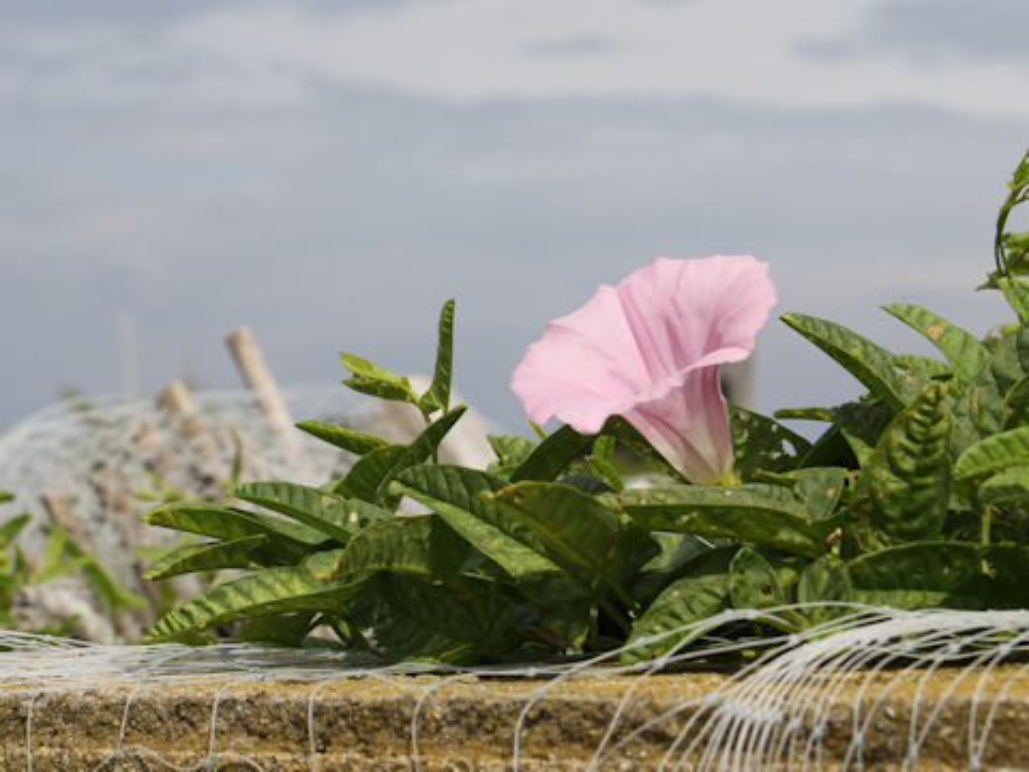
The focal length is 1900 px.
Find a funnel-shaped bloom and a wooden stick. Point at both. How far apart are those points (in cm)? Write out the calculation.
Funnel-shaped bloom: at (654, 357), depth ≈ 39.8 cm
Wooden stick: at (264, 389), depth ≈ 113.4 cm
Difference in the image plane ≈ 17.8 cm
Depth difference = 113.4 − 39.8 = 73.6 cm
Total distance = √(difference in the image plane² + depth difference²) = √(17.8² + 73.6²) = 75.7 cm
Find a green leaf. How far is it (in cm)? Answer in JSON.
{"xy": [254, 601], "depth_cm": 41.0}
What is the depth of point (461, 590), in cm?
41.1
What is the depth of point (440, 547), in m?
0.406
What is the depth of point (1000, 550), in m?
0.390
